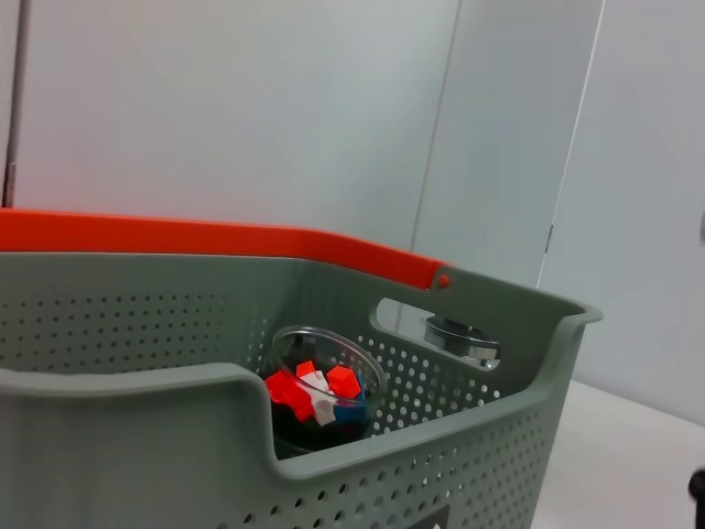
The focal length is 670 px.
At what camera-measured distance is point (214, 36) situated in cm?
45.9

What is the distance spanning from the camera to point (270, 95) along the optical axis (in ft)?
1.667

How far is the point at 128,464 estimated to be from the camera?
6.77 inches

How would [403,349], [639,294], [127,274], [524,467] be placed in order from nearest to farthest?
[524,467], [127,274], [403,349], [639,294]

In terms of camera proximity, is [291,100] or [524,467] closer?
[524,467]

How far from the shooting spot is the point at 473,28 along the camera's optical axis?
0.676 metres

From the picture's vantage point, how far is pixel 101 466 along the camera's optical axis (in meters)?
0.167

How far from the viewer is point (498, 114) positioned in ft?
2.501

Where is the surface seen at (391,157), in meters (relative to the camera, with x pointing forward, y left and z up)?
(0.636, -0.044, 0.106)

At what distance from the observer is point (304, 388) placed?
36.9cm

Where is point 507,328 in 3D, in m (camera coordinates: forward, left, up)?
(0.440, -0.106, -0.039)

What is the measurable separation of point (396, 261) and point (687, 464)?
17.05 inches

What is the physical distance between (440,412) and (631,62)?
653 millimetres

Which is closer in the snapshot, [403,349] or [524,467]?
[524,467]

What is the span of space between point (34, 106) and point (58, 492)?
28.9 cm

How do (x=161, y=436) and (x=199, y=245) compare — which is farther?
(x=199, y=245)

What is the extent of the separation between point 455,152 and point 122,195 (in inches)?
15.20

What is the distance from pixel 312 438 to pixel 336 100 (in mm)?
300

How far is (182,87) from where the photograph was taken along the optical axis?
45.1 cm

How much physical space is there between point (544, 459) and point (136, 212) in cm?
29.9

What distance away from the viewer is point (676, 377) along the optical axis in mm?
883

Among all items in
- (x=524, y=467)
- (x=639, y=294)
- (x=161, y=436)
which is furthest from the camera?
(x=639, y=294)

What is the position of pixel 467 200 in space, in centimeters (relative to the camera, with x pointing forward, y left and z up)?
(76.1, -13.8, 7.8)
